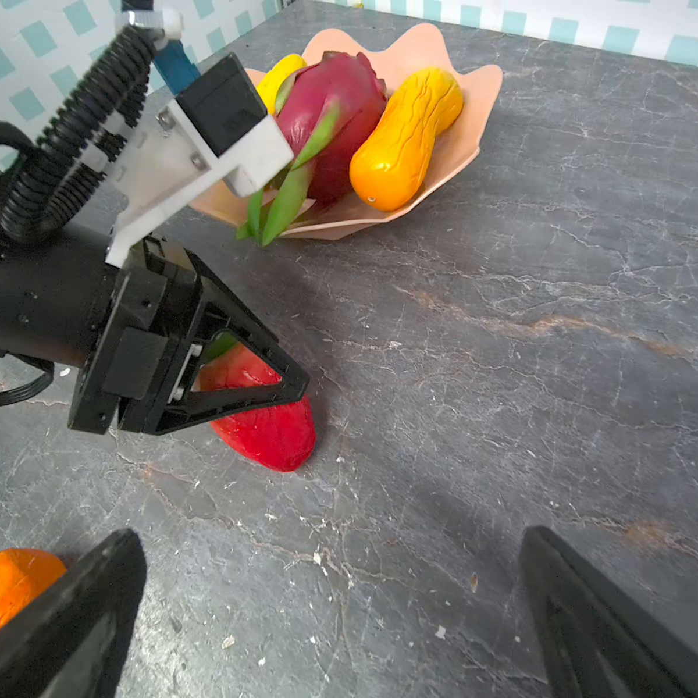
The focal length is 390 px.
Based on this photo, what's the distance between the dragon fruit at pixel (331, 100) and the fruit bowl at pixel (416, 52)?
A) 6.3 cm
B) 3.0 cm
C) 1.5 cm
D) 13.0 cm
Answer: D
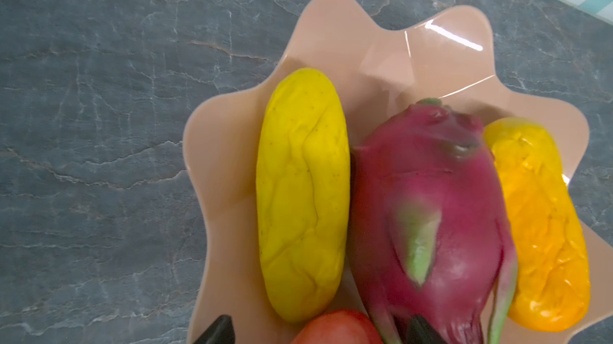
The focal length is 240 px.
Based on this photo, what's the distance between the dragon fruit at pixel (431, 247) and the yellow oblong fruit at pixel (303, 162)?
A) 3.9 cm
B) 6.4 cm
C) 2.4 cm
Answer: B
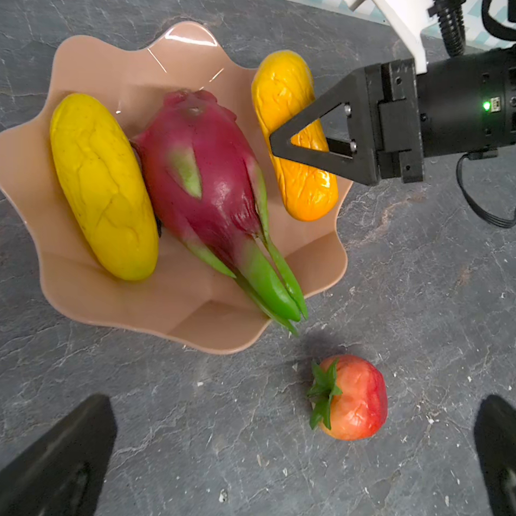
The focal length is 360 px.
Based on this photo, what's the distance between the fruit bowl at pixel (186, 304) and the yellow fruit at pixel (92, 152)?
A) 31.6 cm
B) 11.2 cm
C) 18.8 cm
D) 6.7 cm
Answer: B
